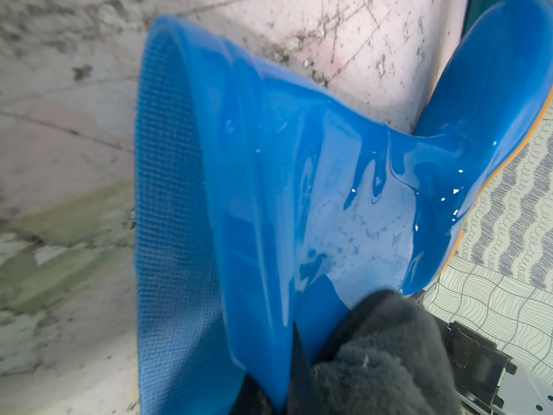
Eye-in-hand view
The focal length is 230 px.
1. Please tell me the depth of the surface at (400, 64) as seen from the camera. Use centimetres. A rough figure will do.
Close to 18 centimeters.
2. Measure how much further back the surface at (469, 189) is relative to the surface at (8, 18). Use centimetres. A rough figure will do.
Roughly 13 centimeters farther from the camera.
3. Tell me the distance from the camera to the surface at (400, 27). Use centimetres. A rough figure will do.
Depth: 16 centimeters.
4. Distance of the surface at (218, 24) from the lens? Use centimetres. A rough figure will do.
I'd estimate 8 centimeters.
